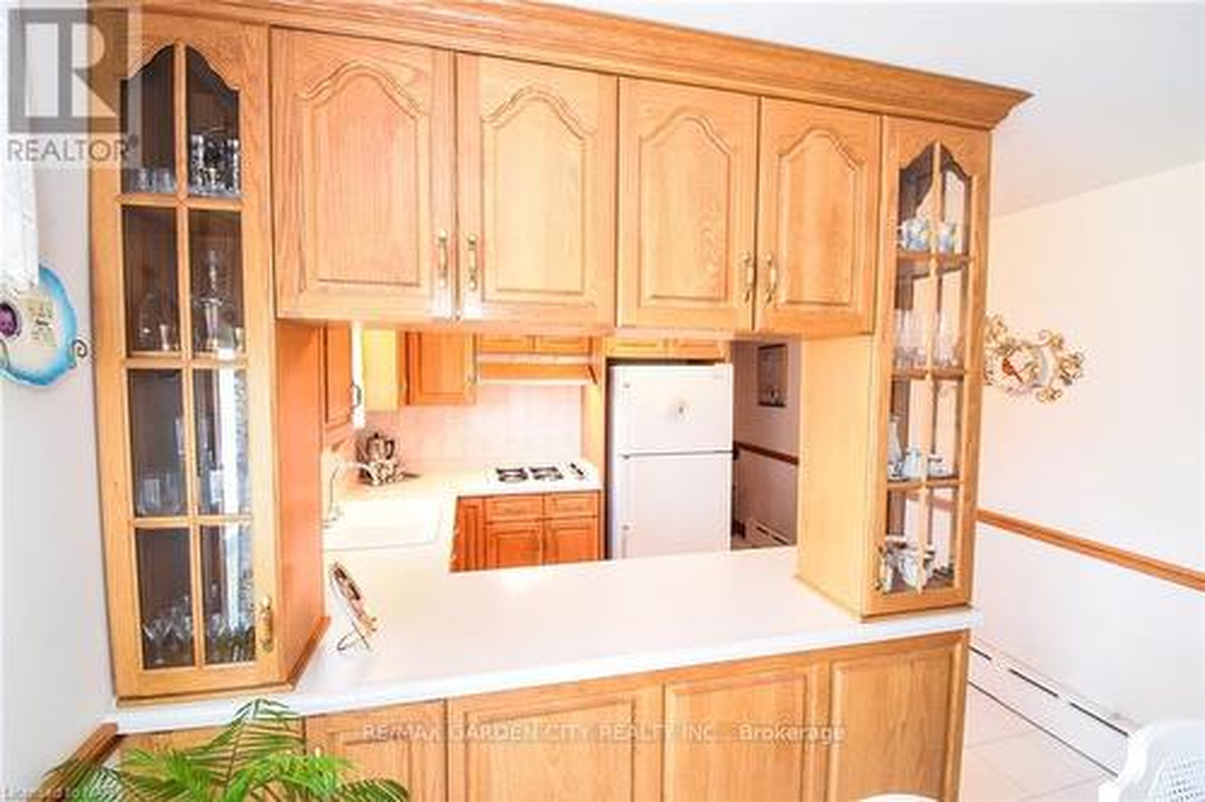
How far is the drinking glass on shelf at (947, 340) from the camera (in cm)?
152.3
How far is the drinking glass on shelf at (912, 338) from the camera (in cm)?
150.0
